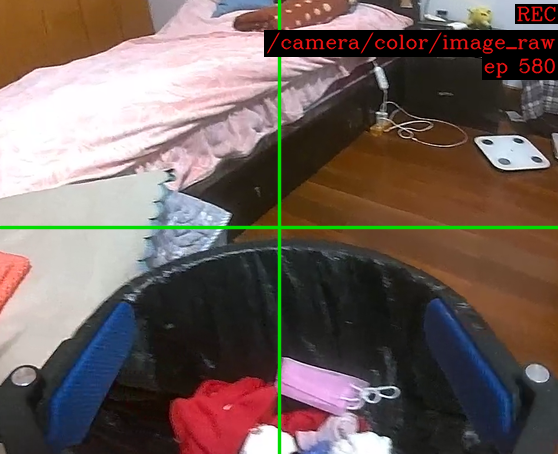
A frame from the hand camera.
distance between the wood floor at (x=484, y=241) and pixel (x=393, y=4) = 145.3 cm
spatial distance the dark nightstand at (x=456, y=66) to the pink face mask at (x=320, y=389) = 160.7 cm
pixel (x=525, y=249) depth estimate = 92.3 cm
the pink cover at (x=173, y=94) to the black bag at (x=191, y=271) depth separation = 55.7 cm
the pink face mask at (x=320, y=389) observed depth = 32.8 cm
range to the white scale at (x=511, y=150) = 132.7 cm
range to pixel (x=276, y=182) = 122.5 cm
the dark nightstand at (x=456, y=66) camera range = 141.1 cm
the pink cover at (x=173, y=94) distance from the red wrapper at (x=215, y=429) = 83.8 cm
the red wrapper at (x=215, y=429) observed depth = 29.6 cm
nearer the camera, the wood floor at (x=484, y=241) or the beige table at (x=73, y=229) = The beige table
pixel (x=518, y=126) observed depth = 148.9 cm
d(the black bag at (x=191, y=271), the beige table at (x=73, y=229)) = 22.2 cm
